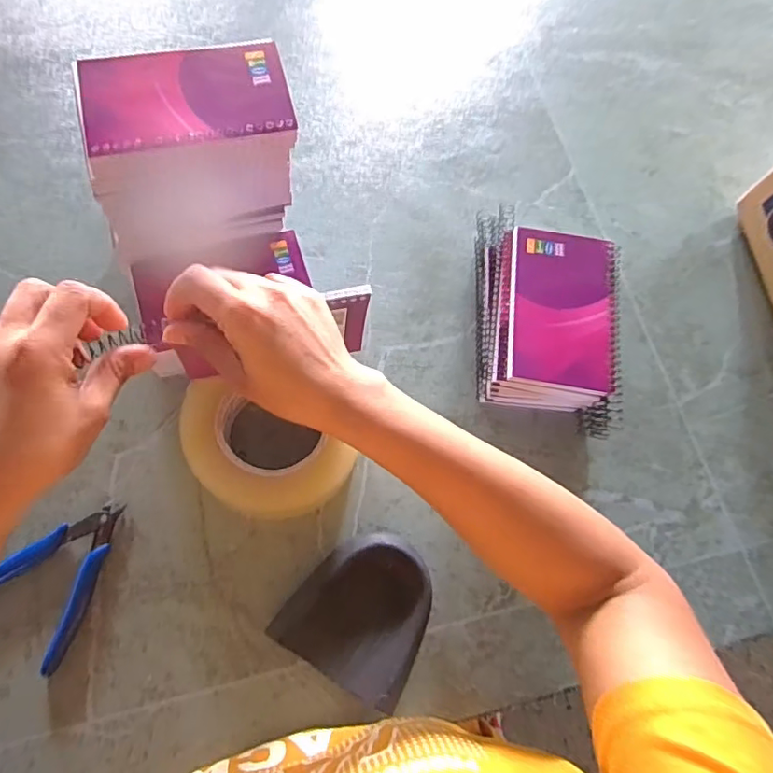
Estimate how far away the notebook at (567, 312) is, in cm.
41.9
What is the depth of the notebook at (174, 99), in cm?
35.7
